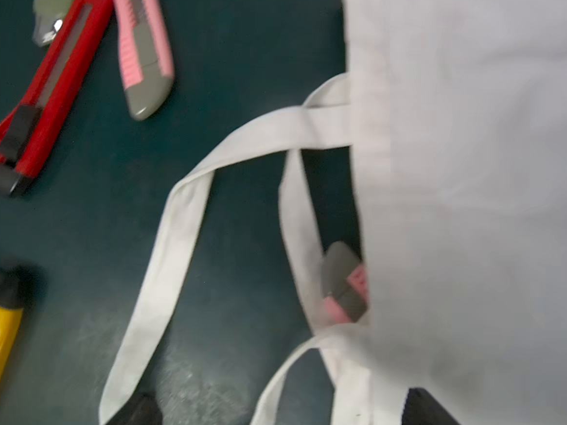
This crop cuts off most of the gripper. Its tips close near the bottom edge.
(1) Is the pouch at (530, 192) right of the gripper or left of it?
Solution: It's right for the pouch at (530, 192).
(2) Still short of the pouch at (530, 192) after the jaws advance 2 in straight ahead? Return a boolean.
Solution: true
